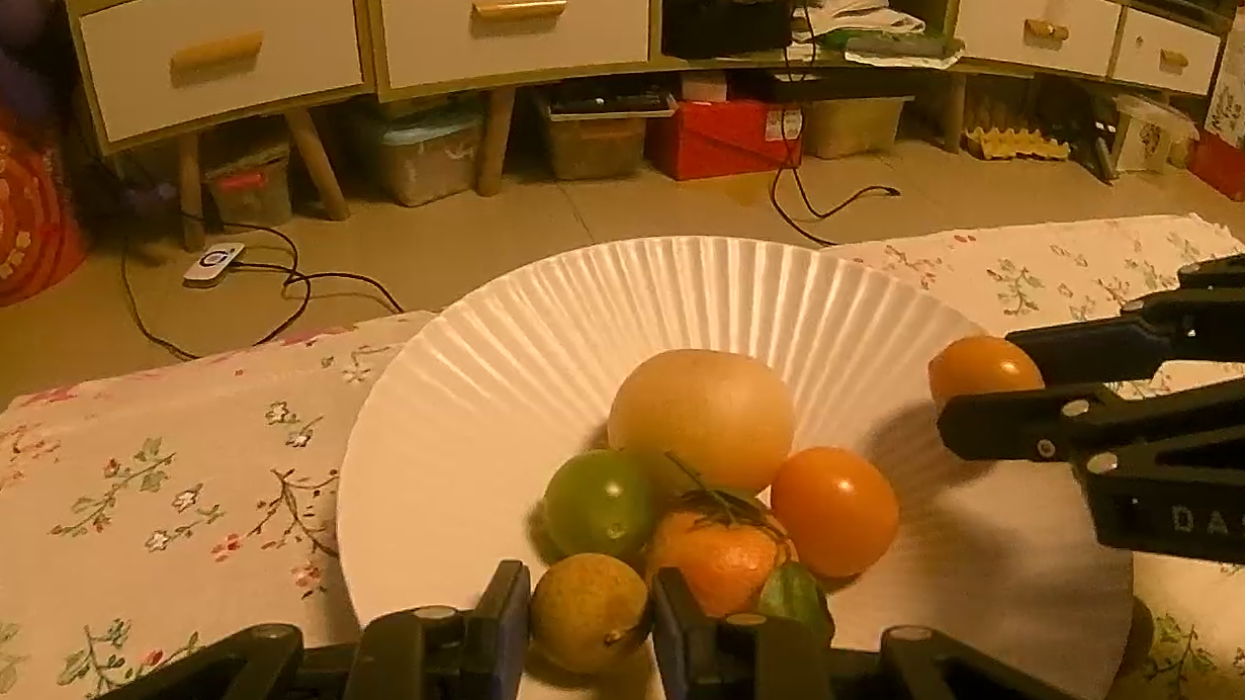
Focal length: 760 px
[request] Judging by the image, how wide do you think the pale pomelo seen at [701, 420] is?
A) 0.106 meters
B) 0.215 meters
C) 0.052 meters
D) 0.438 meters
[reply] C)
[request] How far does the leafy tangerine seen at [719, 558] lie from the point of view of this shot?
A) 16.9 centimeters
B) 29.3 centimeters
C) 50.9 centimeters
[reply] A)
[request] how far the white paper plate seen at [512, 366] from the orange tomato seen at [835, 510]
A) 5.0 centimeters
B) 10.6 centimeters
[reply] B)
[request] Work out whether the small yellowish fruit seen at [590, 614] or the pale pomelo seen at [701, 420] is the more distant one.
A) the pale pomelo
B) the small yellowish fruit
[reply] A)
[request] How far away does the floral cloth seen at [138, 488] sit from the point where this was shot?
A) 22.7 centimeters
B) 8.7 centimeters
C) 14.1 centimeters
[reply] A)
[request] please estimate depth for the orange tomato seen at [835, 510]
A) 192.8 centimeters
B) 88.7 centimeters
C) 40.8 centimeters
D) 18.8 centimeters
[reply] D)
